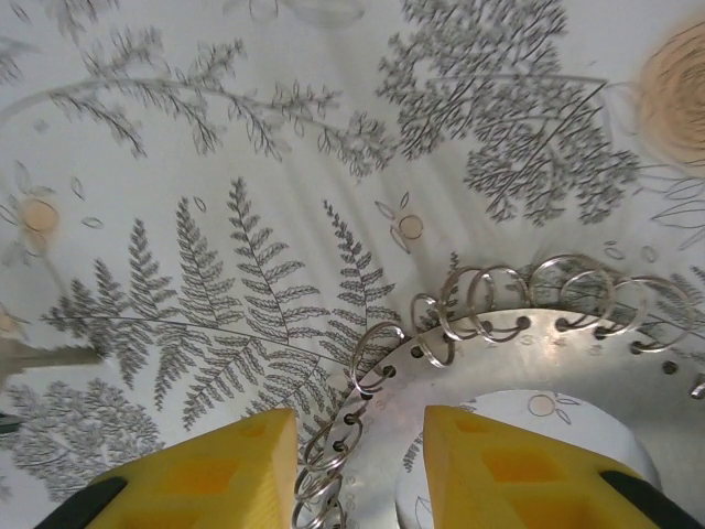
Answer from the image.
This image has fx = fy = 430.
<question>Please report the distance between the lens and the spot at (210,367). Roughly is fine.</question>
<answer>15 cm</answer>
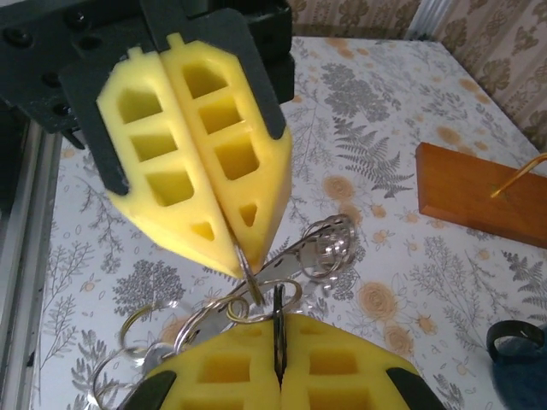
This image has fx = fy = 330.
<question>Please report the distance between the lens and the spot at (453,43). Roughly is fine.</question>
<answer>70 cm</answer>
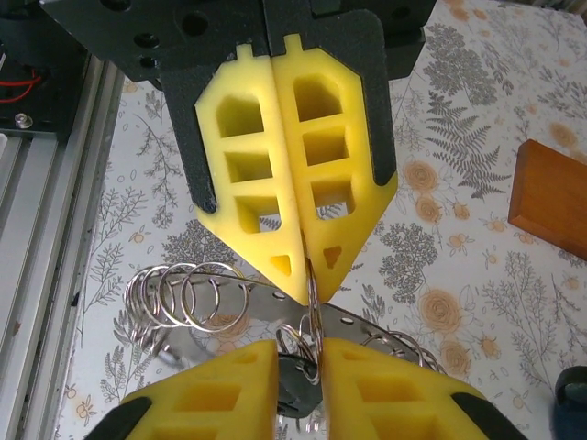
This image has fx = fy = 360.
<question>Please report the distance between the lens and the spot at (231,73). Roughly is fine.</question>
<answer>8 cm</answer>
